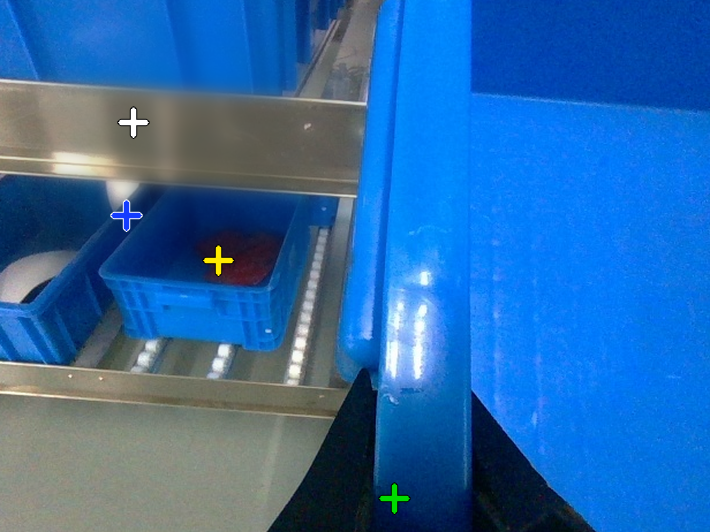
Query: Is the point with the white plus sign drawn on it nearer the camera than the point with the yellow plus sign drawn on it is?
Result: yes
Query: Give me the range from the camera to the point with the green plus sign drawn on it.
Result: 6.8 centimetres
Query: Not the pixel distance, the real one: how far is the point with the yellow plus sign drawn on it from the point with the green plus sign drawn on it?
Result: 96.3 centimetres
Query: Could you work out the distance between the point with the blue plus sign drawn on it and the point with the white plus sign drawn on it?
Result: 52.9 centimetres
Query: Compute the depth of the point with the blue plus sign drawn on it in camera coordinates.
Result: 92.1 centimetres
